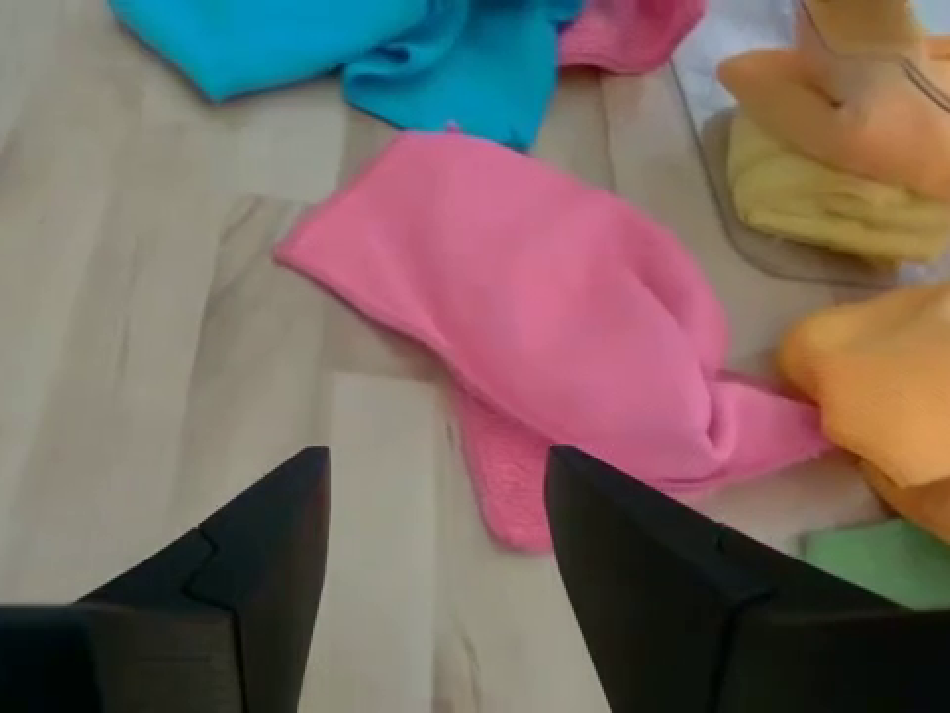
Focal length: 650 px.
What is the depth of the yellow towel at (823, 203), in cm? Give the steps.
Actual size ≈ 10.7 cm
Edge pixels: (729, 161), (937, 254)
Size in pixels = √((937 − 729)² + (254 − 161)²) = 228 px
Depth = focal length × actual size / size in pixels = 650 × 10.7 / 228 = 30.5 cm
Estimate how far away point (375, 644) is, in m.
0.204
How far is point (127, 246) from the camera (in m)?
0.250
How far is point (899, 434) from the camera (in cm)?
23.7
